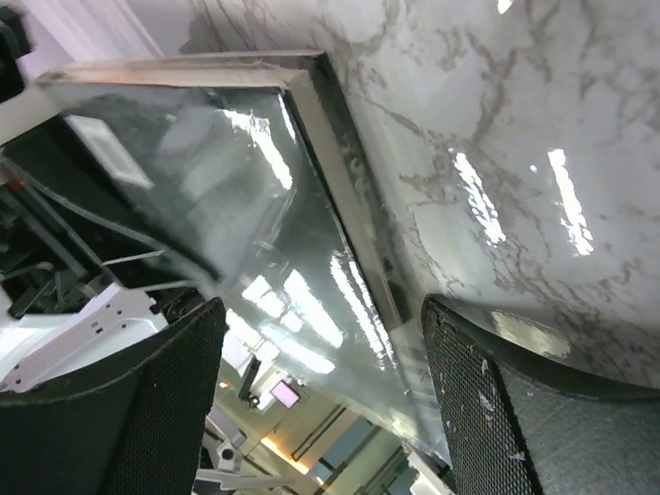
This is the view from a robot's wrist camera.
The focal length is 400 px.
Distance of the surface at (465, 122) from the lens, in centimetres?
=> Estimated at 6.4 cm.
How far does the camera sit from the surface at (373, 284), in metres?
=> The camera is 0.131 m from the surface at (373, 284).
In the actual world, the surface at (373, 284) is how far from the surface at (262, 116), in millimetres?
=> It comes to 63 mm.
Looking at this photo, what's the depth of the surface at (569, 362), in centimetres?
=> Roughly 9.8 cm from the viewpoint.
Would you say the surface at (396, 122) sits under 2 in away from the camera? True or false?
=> false
